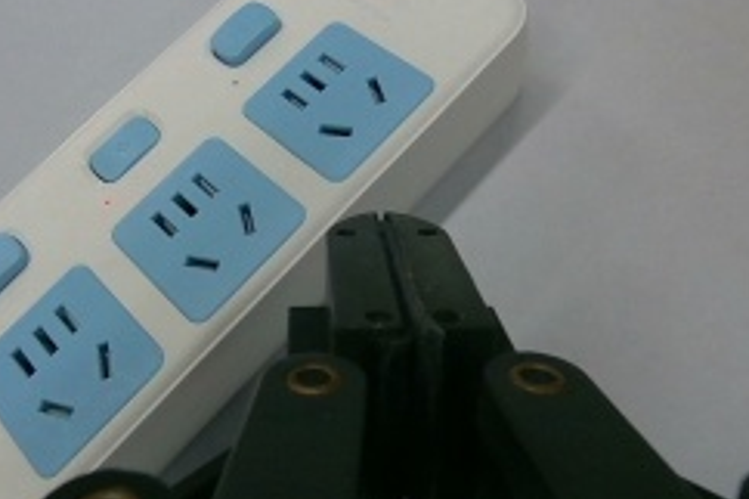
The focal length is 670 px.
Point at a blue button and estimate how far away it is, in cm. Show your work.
Location: (252, 26)
Edges: (219, 58), (267, 10)
Size in the image = sqrt((267 - 219)^2 + (58 - 10)^2) = 68 px
Physical size ≈ 1.8 cm
Depth = focal length * physical size / size in the image = 670 * 1.8 / 68 = 17.7 cm
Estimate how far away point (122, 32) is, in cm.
22.6
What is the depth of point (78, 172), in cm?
16.5
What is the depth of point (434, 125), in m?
0.153
